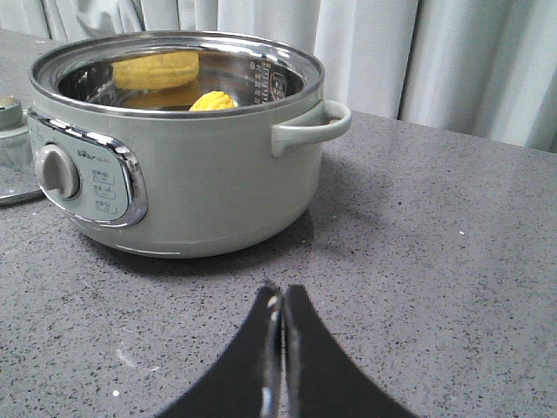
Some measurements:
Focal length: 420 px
farther of the spot at [372, 286] and the bright yellow corn cob at [212, 102] = bright yellow corn cob at [212, 102]
est. distance the spot at [220, 30] to the spot at [497, 44] (millimetres) = 432
the spot at [488, 14]-the spot at [220, 30] closer to camera = spot at [488, 14]
